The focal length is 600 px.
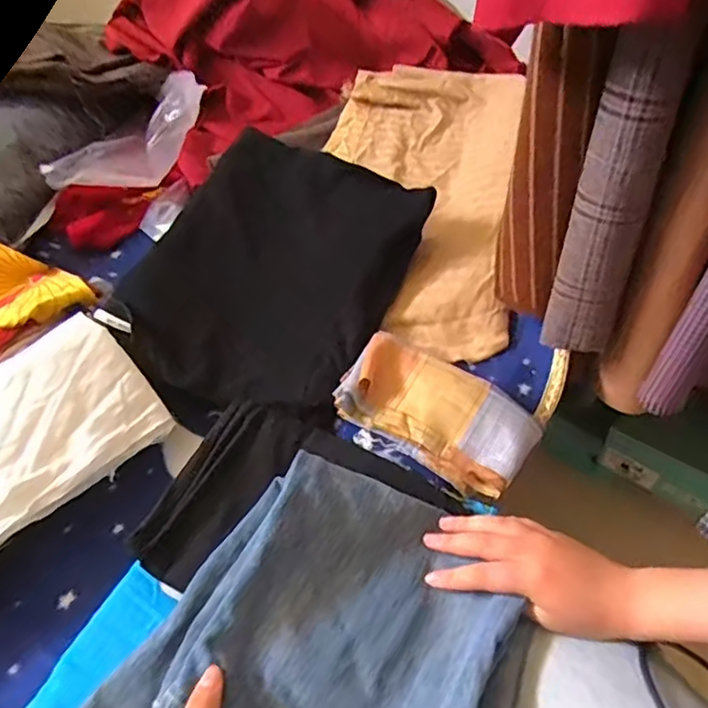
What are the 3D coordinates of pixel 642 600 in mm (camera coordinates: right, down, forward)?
(197, 169, 414)

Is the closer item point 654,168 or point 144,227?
point 654,168

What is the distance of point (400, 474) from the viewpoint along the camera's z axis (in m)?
0.52

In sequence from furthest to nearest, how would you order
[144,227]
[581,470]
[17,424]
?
1. [581,470]
2. [144,227]
3. [17,424]

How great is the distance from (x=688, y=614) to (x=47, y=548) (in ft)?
1.67

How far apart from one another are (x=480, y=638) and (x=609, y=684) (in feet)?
0.29

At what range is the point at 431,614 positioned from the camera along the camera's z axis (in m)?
0.44

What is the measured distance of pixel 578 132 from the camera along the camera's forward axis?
1.466ft

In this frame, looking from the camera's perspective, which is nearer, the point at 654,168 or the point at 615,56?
the point at 615,56

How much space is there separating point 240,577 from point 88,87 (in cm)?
70.3

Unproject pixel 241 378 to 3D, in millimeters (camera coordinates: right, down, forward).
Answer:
(-109, 24, 586)

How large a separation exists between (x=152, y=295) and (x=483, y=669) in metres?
0.45

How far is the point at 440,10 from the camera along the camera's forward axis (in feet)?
3.04

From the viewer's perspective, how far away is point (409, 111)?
0.87m

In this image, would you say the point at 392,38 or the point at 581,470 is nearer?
the point at 392,38

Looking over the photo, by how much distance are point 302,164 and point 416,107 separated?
288mm

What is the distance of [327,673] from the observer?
1.318ft

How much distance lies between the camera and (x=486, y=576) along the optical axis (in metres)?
0.44

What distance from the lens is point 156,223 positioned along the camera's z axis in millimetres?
775

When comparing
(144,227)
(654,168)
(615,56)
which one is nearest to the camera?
(615,56)

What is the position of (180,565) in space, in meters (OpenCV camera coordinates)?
(-0.132, 0.160, 0.458)

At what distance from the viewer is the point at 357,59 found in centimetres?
93.5

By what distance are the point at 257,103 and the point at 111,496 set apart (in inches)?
23.86
